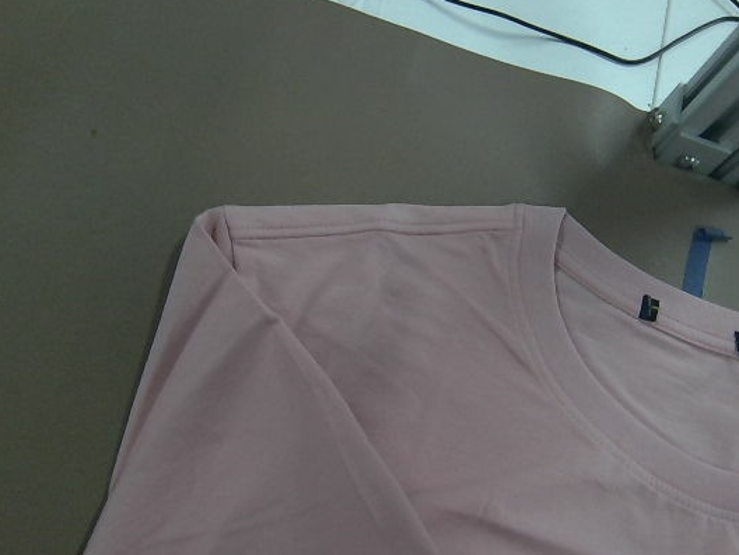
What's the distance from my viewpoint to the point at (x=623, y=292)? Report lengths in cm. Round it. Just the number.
29
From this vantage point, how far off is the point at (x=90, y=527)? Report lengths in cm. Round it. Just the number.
23
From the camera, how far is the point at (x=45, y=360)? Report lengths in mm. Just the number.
249
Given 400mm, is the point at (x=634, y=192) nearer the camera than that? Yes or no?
Yes.
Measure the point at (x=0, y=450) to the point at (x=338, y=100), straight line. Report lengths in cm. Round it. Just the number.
20
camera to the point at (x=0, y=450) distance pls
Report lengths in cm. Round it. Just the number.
23
